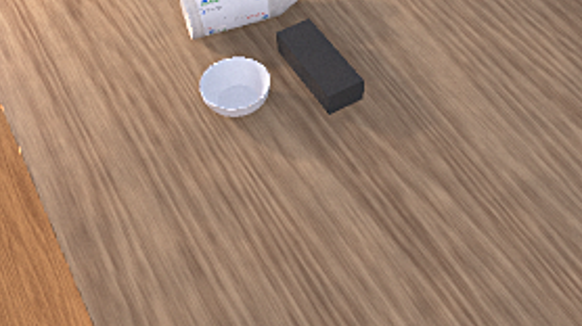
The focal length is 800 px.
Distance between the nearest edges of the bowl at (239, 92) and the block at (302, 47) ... 0.040 meters
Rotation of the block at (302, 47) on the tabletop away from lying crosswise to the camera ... 60 degrees
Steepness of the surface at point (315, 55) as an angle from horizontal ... 0 degrees
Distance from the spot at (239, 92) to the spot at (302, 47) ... 0.093 meters
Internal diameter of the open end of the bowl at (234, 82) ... 0.079 meters
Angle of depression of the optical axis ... 53 degrees
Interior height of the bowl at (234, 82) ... 0.030 meters
